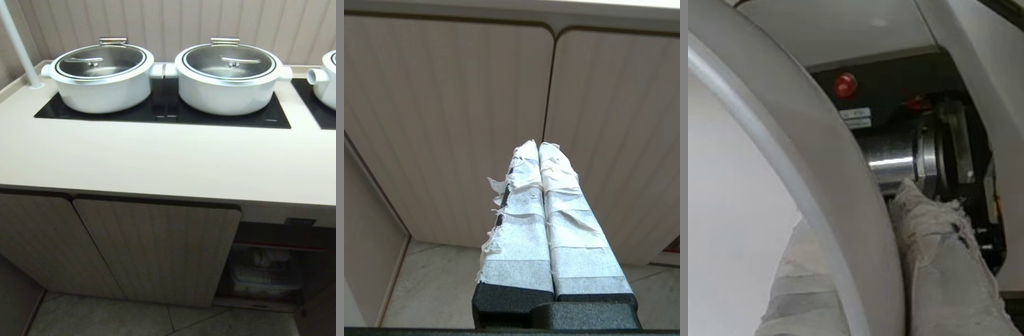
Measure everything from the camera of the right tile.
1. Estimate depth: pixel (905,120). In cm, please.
95.4 centimeters
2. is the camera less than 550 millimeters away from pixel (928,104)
No
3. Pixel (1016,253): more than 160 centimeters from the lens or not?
No
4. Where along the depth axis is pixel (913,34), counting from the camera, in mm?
871 millimeters
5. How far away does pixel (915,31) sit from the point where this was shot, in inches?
34.2 inches
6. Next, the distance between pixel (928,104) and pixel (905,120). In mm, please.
42 millimeters
